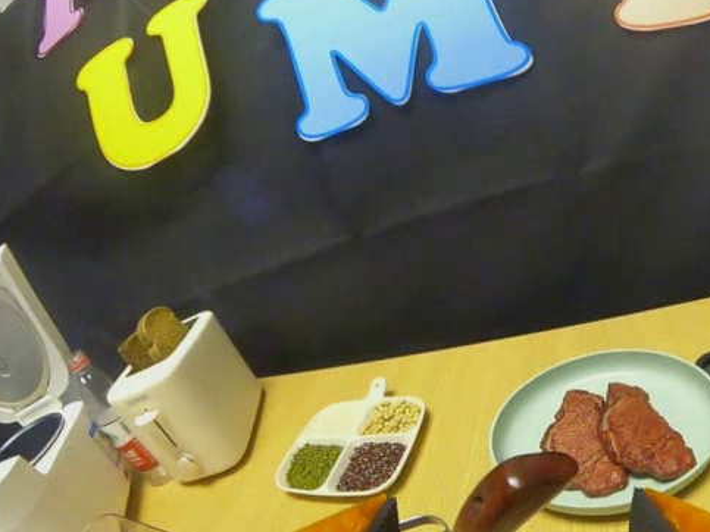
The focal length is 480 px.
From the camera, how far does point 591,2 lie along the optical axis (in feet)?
1.52

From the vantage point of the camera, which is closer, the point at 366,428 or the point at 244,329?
the point at 366,428

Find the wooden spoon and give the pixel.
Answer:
[490,519]

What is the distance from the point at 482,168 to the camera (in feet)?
1.94

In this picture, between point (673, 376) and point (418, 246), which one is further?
point (418, 246)

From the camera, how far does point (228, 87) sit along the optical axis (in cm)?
68.9

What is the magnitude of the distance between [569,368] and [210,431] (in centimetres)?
42.0

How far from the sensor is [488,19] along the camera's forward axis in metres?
0.53

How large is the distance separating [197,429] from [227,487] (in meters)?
0.09

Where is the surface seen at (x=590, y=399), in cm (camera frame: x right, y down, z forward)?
(20.0, 13.2, 35.9)

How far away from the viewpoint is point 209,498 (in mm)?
495

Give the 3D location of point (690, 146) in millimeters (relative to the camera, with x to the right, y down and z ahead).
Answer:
(399, -185, 464)

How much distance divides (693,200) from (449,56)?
38.6 centimetres

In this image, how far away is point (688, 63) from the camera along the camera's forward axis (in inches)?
17.05

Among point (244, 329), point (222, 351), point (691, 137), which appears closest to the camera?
point (691, 137)

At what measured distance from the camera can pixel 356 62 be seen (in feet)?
2.00

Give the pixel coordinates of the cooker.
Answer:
(33, 495)

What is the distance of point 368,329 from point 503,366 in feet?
0.93

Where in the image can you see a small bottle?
[100,429]

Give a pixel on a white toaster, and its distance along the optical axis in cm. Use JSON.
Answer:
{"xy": [190, 400], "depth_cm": 51.9}

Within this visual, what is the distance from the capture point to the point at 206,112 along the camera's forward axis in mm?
714
